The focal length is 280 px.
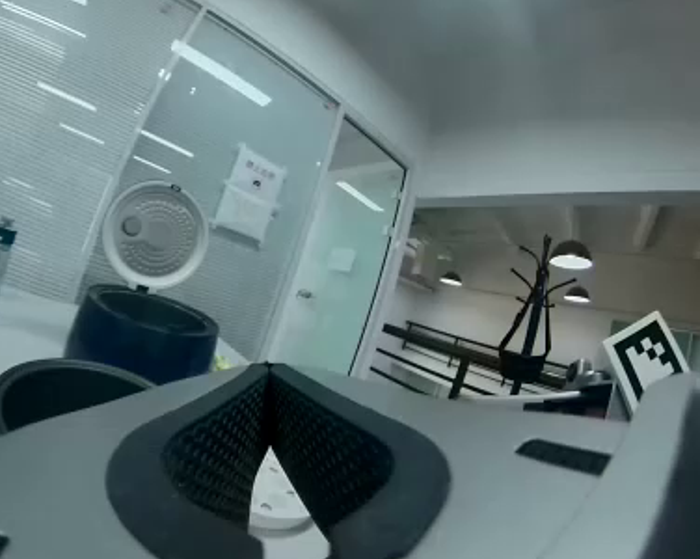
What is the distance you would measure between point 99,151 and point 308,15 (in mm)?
1628

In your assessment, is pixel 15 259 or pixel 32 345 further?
pixel 15 259

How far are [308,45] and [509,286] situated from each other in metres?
5.114

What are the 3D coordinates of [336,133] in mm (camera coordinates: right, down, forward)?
(-55, -966, 1737)

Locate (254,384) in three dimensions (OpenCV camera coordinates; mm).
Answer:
(-32, 39, 97)

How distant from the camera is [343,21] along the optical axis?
160.4cm

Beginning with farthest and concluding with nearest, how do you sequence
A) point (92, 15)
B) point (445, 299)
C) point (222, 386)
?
point (445, 299) > point (92, 15) > point (222, 386)

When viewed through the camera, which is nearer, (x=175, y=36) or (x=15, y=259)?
(x=15, y=259)

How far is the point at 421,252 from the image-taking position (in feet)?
17.434

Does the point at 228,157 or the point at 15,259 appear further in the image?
the point at 228,157

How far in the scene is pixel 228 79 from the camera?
1154mm

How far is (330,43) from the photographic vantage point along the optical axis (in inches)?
61.87

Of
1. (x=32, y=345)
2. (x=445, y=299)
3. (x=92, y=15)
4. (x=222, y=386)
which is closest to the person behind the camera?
(x=222, y=386)

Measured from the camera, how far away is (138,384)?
320 millimetres

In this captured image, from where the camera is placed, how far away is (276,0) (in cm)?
121.6

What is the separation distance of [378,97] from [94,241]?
218.0 centimetres

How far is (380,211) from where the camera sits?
237.3cm

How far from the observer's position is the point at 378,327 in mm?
2369

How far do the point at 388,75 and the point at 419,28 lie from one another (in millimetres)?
465

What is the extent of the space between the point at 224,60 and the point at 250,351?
169.7cm

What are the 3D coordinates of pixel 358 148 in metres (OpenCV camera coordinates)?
(0.099, -0.977, 2.015)

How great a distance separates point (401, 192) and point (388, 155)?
33.9cm

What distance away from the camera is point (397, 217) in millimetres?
2393
